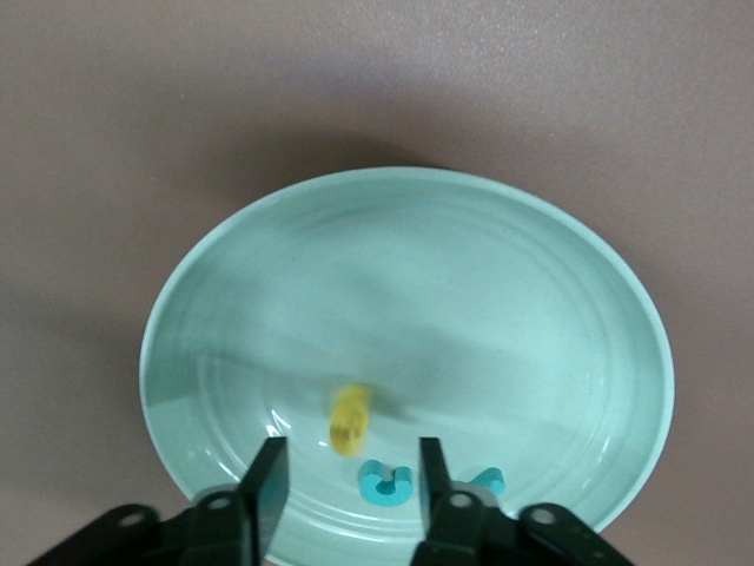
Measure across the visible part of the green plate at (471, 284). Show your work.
True span ~ 18.7 cm
Edges: (143, 409), (659, 319)
Apparent span = sqrt((659 - 143)**2 + (409 - 319)**2) = 524 px
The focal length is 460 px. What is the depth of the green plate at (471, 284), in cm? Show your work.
Depth = focal length * true span / apparent span = 460 * 18.7 / 524 = 16.4 cm
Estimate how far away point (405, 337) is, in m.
0.181
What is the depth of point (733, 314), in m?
0.174
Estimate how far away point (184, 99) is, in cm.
15.0
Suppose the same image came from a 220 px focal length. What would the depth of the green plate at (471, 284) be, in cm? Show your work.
Depth = focal length * true span / apparent span = 220 * 18.7 / 524 = 7.9 cm
